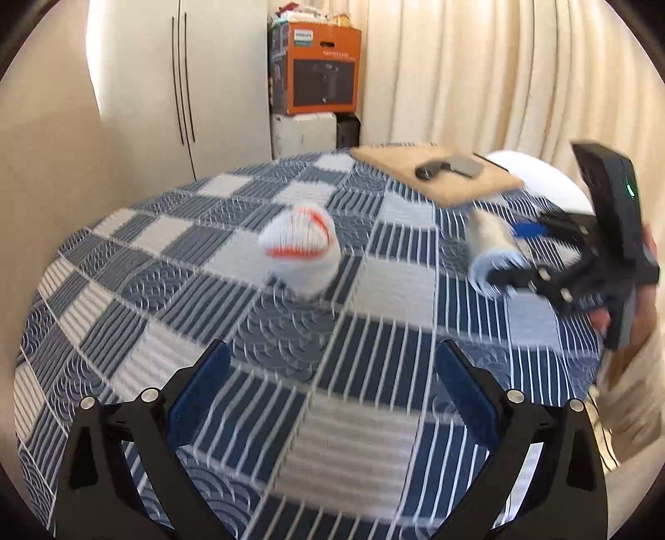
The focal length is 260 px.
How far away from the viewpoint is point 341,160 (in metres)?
0.47

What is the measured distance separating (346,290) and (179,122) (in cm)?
138.7

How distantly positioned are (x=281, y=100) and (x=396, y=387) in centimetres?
140.0

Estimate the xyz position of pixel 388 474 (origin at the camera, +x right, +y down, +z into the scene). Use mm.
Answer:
(33, 119, 112)

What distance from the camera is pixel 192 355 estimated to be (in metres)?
0.17

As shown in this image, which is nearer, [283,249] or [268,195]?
[283,249]

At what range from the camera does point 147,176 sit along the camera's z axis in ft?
3.47

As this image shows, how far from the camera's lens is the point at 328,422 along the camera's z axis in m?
0.14

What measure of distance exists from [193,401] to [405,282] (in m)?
0.20

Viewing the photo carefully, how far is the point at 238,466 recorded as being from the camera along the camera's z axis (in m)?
0.11

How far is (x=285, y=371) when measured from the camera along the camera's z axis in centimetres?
16.4

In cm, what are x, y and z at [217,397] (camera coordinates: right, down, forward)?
(-7.7, 8.5, 14.5)

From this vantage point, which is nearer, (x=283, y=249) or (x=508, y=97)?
(x=283, y=249)

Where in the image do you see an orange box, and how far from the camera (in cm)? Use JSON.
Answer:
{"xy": [315, 69], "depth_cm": 99.8}

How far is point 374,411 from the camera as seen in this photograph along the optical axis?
145 mm

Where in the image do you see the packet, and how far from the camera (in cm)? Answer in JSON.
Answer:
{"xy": [490, 252], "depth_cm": 16.7}

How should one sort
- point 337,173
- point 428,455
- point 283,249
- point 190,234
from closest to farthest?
point 428,455 → point 283,249 → point 190,234 → point 337,173

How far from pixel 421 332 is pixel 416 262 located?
0.09m

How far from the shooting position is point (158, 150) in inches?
40.22
